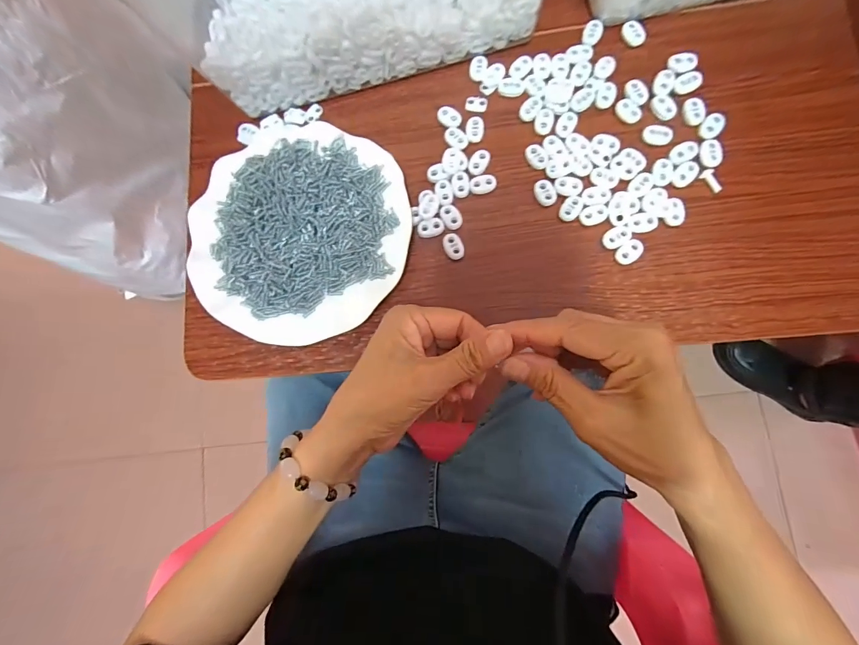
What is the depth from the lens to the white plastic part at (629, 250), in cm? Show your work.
Edge pixels: (617, 262), (641, 242)
Actual span parallel to the image plane ~ 2.5 cm
Span in the image = sqrt((641 - 617)**2 + (262 - 242)**2) = 31 px
Focal length ~ 370 px
Distance from the camera = focal length * actual span / span in the image = 370 * 2.5 / 31 = 29.8 cm
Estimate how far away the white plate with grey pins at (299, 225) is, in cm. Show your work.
Edge pixels: (298, 108), (298, 346)
Actual span parallel to the image plane ~ 20.0 cm
Span in the image = 346 - 108 = 238 px
Distance from the camera = focal length * actual span / span in the image = 370 * 20.0 / 238 = 31.1 cm
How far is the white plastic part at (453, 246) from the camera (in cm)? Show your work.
Edge pixels: (453, 233), (453, 260)
Actual span parallel to the image plane ~ 2.3 cm
Span in the image = 260 - 233 = 27 px
Distance from the camera = focal length * actual span / span in the image = 370 * 2.3 / 27 = 31.5 cm
